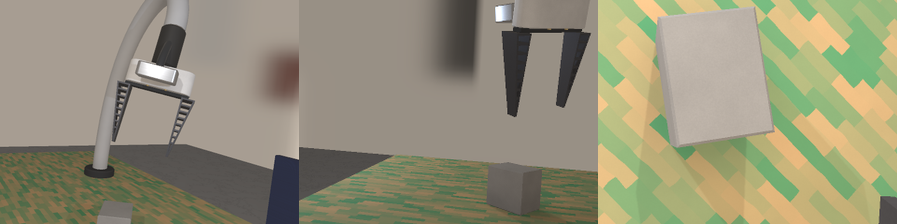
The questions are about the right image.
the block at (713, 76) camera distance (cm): 21.8
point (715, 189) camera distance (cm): 27.9
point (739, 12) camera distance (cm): 22.3
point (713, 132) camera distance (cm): 21.7
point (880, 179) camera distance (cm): 30.7
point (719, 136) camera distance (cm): 21.7
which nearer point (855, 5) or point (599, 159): point (599, 159)
